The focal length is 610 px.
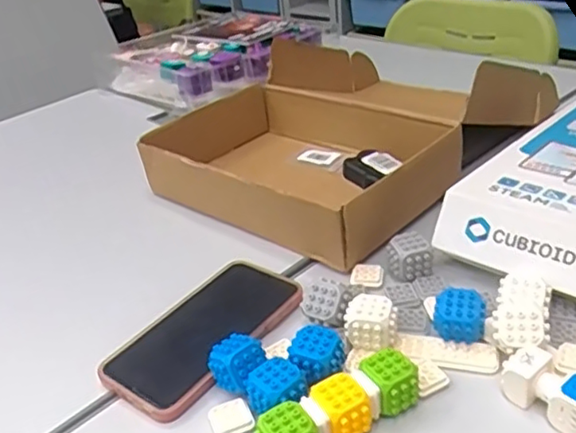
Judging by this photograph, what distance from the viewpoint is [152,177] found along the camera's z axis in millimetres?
718

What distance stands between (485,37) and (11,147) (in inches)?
35.96

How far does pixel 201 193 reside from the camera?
664 millimetres

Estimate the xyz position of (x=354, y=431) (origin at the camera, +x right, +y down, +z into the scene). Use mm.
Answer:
(43, 138, 394)

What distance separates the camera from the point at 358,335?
1.497 ft

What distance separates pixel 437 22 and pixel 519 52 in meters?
0.20

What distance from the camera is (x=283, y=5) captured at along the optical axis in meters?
2.51

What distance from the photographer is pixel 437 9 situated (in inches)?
50.53

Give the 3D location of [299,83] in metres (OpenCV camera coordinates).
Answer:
(0.016, -0.188, 0.864)

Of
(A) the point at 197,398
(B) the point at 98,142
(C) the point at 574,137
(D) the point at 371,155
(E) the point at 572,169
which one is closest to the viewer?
(A) the point at 197,398

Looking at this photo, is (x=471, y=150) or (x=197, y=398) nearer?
(x=197, y=398)

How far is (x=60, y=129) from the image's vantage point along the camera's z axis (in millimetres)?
1086

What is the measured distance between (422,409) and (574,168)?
0.915ft

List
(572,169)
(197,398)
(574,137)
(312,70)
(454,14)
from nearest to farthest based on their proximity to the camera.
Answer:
1. (197,398)
2. (572,169)
3. (574,137)
4. (312,70)
5. (454,14)

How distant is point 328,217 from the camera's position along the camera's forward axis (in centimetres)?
52.4

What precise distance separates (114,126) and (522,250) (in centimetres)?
79.4

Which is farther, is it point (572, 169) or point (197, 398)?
point (572, 169)

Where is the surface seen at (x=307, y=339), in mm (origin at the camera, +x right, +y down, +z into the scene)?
(14, 88, 438)

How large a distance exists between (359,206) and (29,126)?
0.73 meters

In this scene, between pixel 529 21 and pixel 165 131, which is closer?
pixel 165 131

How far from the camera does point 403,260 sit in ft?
1.72

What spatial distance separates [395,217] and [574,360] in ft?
0.67

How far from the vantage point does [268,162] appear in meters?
0.82
